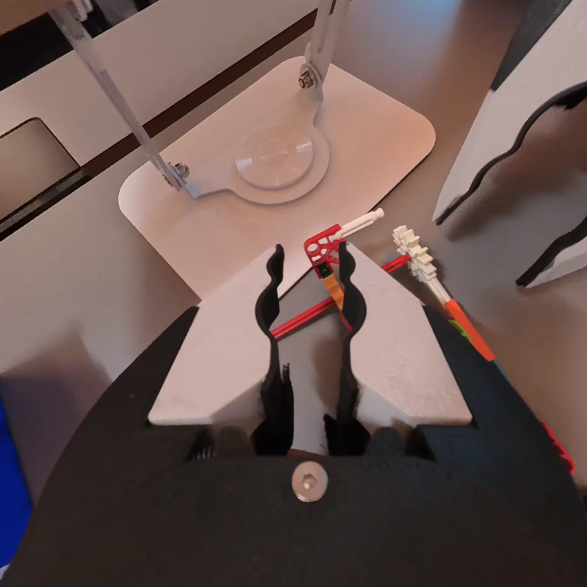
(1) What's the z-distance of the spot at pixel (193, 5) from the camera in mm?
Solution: 322 mm
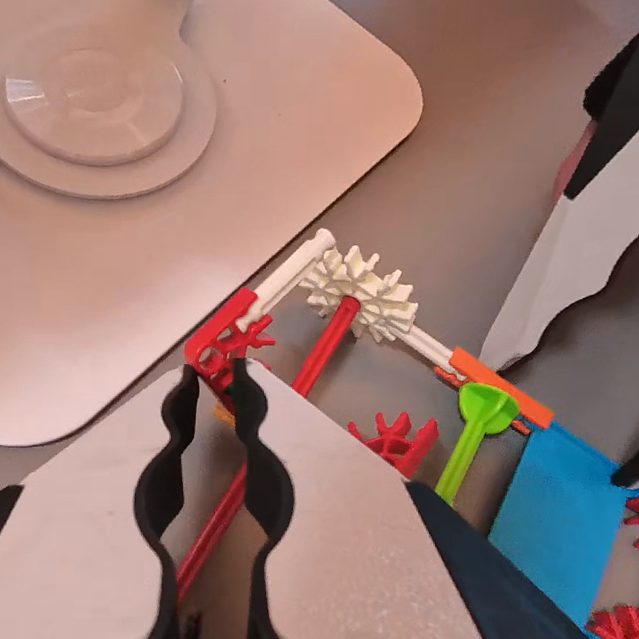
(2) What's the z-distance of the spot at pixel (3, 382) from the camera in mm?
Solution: 164 mm
